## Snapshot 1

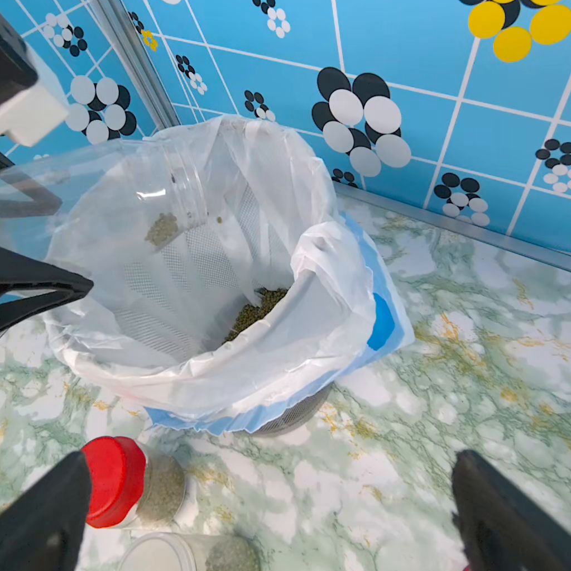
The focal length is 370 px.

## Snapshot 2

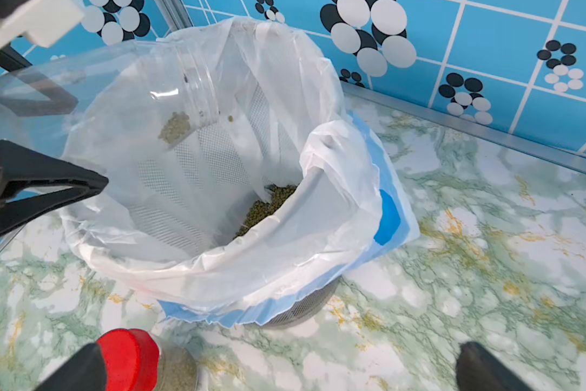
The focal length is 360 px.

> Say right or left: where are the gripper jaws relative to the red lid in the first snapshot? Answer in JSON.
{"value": "right"}
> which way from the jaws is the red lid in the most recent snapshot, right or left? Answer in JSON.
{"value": "left"}
